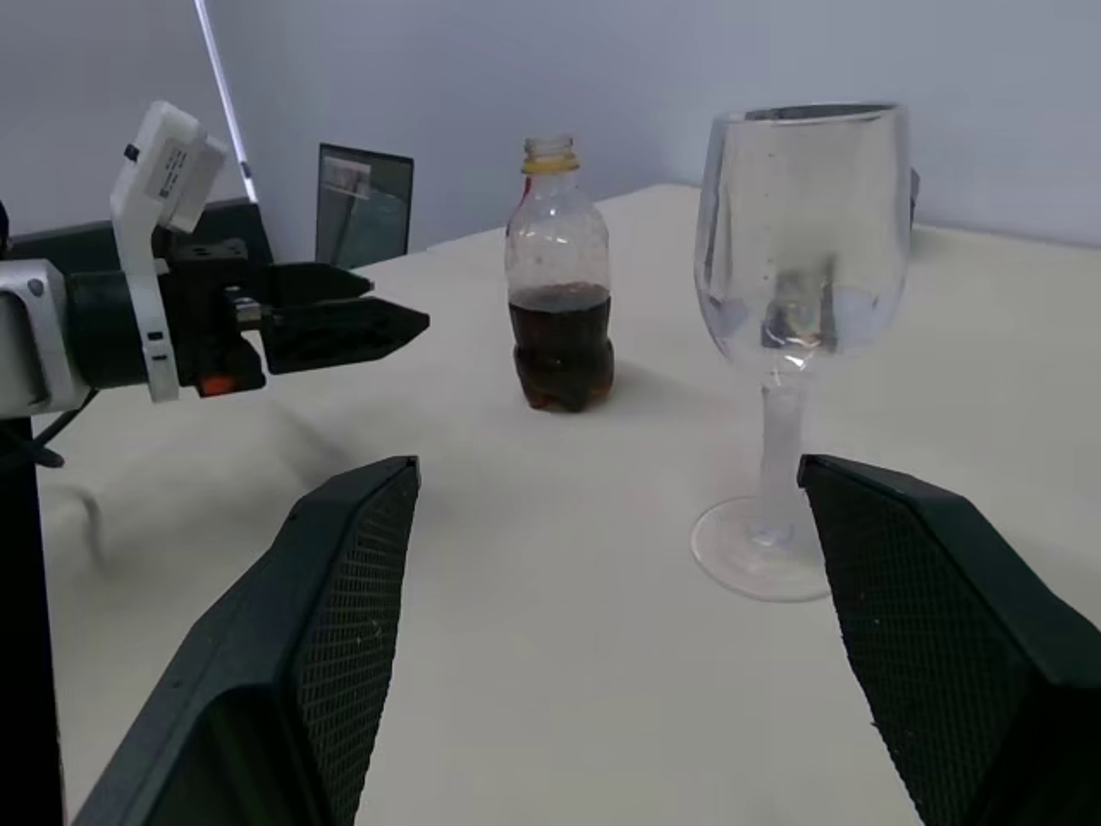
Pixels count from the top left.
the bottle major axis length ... 14.6 cm
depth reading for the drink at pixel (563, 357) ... 38.0 cm
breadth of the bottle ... 5.6 cm
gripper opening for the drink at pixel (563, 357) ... 5.5 cm
